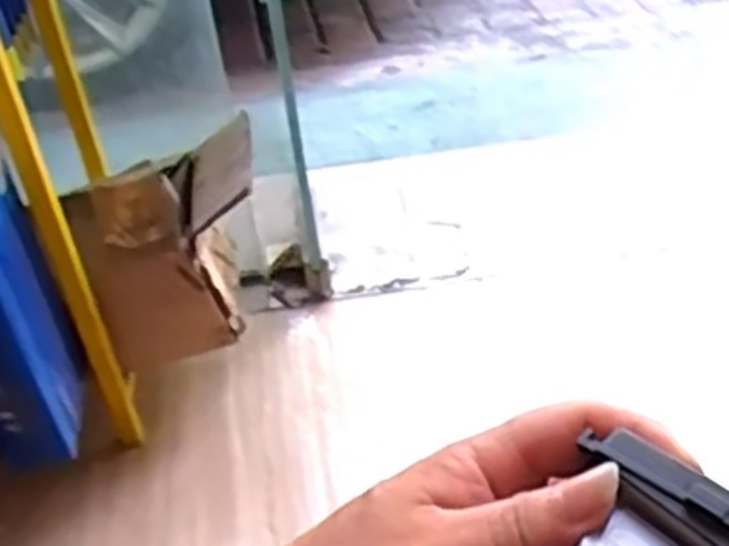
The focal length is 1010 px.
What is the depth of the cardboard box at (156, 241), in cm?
106.6
